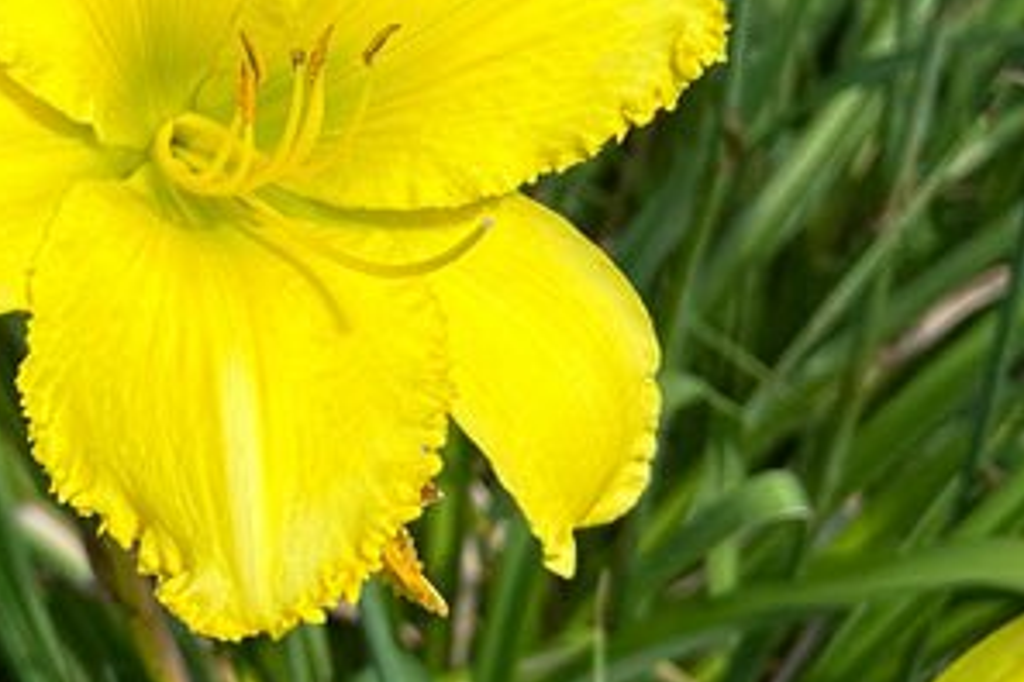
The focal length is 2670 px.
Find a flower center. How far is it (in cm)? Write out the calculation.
Location: (287, 125)
Edge pixels: (170, 180), (394, 29)
Size in pixels = √((394 - 170)² + (180 - 29)²) = 270 px
Real size ≈ 3.1 cm
Depth = focal length · real size / size in pixels = 2670 · 3.1 / 270 = 30.7 cm
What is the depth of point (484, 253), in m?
0.307
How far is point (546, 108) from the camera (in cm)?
30.6
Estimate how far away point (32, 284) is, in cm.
29.0
